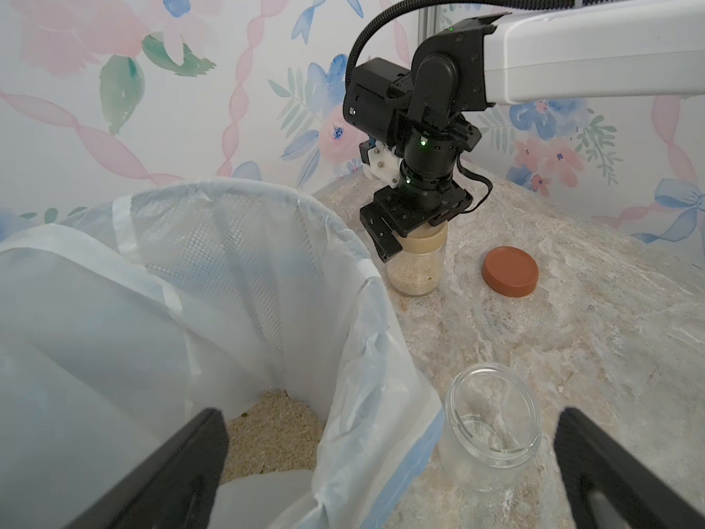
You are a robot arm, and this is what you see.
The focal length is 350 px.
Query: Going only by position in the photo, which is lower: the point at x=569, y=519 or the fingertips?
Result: the point at x=569, y=519
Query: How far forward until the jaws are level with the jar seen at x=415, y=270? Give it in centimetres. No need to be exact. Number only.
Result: 34
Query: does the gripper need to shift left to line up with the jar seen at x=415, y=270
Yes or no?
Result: no
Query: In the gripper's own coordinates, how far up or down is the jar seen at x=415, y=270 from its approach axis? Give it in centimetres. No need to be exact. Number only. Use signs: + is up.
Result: -18
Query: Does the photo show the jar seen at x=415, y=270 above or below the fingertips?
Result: above
